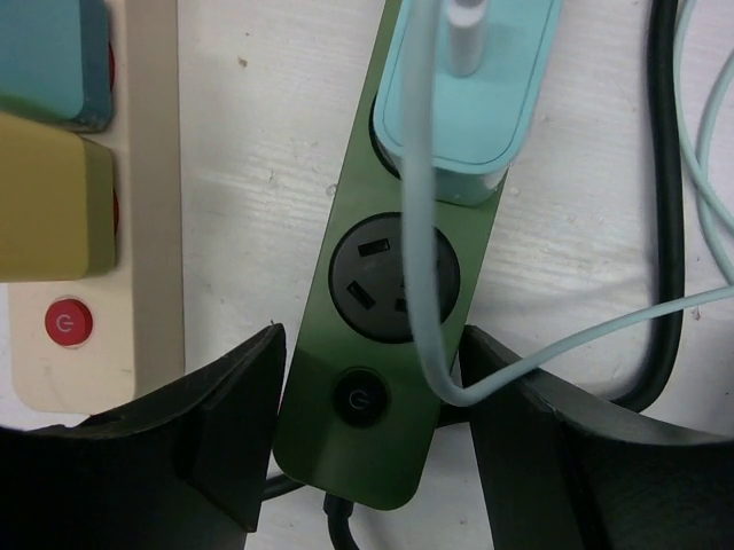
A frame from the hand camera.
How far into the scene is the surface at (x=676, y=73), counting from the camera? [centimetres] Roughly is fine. 14cm
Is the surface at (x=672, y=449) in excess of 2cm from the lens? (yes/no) yes
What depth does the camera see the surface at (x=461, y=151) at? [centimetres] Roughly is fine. 9cm
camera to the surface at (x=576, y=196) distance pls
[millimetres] 150mm
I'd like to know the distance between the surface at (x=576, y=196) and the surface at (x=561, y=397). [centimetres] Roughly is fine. 9cm
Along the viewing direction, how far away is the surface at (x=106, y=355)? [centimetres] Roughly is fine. 14cm
